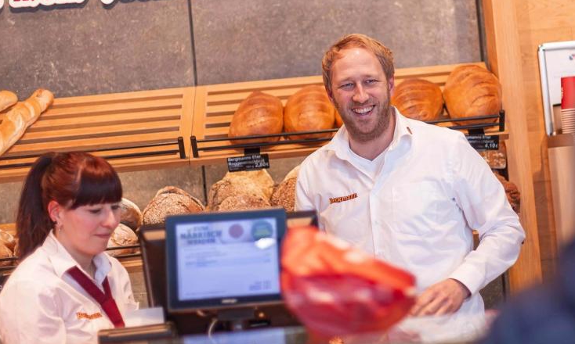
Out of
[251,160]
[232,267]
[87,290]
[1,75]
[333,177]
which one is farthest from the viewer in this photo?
[1,75]

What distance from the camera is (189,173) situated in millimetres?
3442

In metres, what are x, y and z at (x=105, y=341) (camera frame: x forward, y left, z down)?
(1.29, 0.32, 0.29)

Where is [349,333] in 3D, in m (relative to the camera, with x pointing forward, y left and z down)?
(0.80, -0.07, 0.17)

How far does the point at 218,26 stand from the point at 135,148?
76 centimetres

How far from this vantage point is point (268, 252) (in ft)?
4.47

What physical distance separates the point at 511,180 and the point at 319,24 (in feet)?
3.71

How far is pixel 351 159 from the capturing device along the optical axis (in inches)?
92.4

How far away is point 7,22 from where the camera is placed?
3.46 metres

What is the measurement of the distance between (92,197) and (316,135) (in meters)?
1.23

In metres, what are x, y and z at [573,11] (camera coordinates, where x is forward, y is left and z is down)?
(3.37, -1.29, -0.73)

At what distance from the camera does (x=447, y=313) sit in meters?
1.89

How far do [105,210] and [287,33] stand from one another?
1.73m

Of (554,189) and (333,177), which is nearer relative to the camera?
(333,177)

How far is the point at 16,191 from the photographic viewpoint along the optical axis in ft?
11.3

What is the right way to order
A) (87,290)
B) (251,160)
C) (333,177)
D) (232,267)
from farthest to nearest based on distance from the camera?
(251,160) > (333,177) > (87,290) > (232,267)

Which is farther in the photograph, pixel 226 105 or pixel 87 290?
pixel 226 105

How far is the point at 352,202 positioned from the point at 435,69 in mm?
1243

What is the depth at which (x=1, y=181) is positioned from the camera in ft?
9.76

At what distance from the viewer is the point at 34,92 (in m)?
3.40

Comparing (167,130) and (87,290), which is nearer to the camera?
(87,290)

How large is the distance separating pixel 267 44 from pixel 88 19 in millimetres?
842

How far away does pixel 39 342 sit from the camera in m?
1.75
